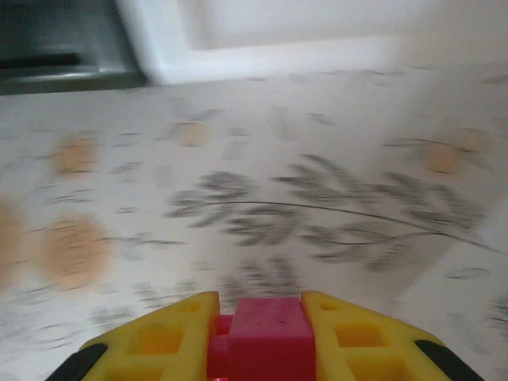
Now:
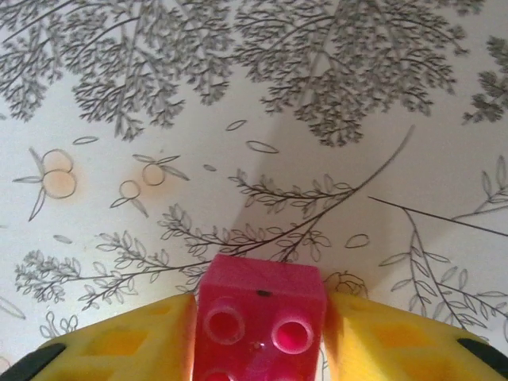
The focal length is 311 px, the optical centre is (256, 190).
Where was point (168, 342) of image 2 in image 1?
on the gripper
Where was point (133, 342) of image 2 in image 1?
on the gripper
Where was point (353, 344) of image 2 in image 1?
on the gripper
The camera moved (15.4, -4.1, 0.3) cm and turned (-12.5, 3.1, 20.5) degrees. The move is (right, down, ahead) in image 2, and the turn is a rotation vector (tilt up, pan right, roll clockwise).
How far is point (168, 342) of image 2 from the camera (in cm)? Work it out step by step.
Same point in image 1: it moves with the camera, so can't triangulate
Depth ~ 6.4 cm
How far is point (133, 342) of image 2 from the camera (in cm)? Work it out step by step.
Same point in image 1: it moves with the camera, so can't triangulate
Depth ~ 7.2 cm
